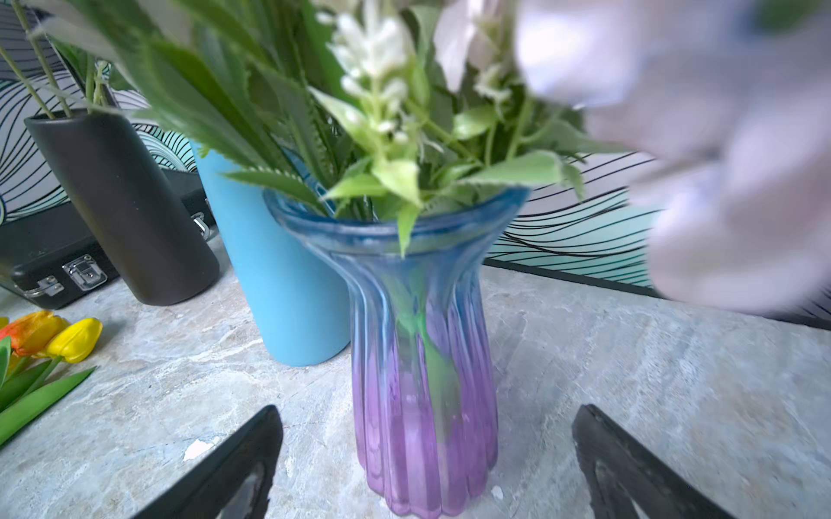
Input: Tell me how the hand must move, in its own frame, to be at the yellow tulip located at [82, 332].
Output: Left 376 mm, then down 124 mm, then forward 185 mm.
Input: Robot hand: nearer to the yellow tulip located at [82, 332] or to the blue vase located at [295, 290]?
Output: The blue vase.
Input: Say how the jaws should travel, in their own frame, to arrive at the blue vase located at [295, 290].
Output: Left 114 mm, then down 52 mm, then forward 153 mm.
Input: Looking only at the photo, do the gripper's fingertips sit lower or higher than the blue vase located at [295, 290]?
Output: Lower.
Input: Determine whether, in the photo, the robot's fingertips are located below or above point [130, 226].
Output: Below.
